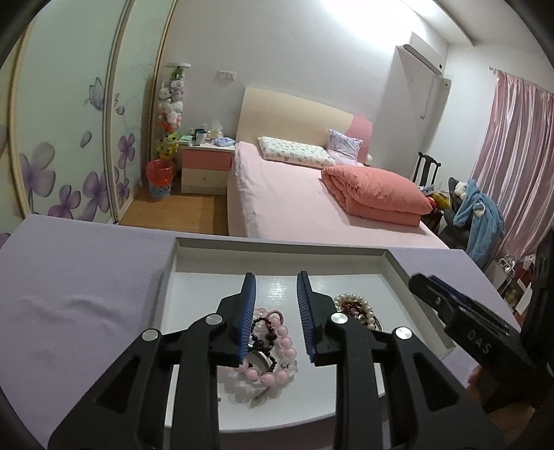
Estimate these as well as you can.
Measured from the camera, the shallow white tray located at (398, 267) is 30 centimetres away.
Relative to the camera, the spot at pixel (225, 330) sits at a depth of 8 centimetres.
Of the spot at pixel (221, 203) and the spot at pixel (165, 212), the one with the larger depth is the spot at pixel (221, 203).
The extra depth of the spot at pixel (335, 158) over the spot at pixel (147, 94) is 58 centimetres.
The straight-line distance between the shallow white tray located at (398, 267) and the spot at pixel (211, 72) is 210 centimetres.
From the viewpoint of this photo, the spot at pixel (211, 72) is 155 centimetres away.
